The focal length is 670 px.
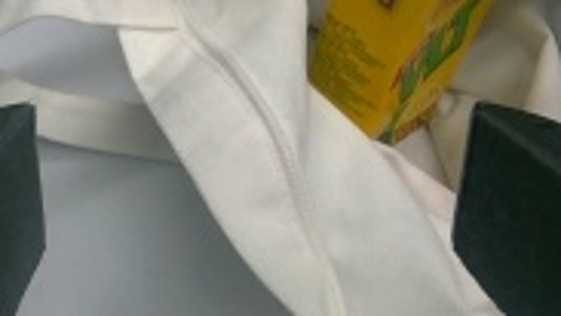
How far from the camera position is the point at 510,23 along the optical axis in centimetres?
33.0

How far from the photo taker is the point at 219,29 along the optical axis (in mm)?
259

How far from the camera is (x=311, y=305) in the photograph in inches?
7.19

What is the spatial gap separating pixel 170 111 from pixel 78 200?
0.280 ft

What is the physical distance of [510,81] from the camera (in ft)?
1.08

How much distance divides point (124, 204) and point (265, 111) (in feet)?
0.32

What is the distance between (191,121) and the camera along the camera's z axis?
212 mm

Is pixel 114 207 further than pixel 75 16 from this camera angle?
Yes

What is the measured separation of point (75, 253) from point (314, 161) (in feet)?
0.34

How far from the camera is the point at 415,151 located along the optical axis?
0.33m

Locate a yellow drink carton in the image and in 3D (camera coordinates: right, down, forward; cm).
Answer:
(409,16), at (4.7, -5.2, 25.4)

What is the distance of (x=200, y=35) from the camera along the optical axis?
10.27 inches

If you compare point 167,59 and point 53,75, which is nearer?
point 167,59

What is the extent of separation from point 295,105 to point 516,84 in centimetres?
14.7

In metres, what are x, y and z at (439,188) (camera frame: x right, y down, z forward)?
(0.061, 0.012, 0.269)

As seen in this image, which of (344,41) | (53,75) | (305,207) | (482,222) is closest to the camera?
(482,222)

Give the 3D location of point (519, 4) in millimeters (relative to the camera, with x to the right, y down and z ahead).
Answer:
(112, -72, 329)

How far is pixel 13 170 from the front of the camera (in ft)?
0.30
